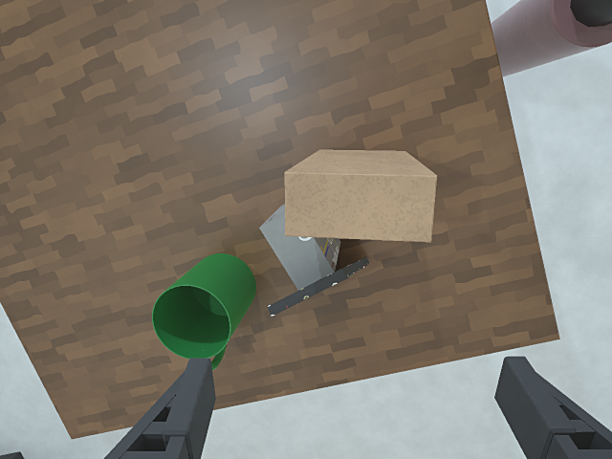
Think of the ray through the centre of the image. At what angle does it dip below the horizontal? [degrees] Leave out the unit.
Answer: 73
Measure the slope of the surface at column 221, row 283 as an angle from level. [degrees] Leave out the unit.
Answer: 90
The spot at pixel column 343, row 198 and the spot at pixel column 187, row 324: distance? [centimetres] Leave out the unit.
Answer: 32.8
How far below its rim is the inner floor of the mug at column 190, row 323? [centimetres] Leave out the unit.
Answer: 10.5
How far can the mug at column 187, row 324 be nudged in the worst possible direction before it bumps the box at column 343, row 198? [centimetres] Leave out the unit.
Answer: 14.3
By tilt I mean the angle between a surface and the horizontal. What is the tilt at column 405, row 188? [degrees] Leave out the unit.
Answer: 0
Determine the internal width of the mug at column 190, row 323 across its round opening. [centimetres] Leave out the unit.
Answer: 8.8
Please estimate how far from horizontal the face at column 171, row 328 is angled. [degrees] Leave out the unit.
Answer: 90
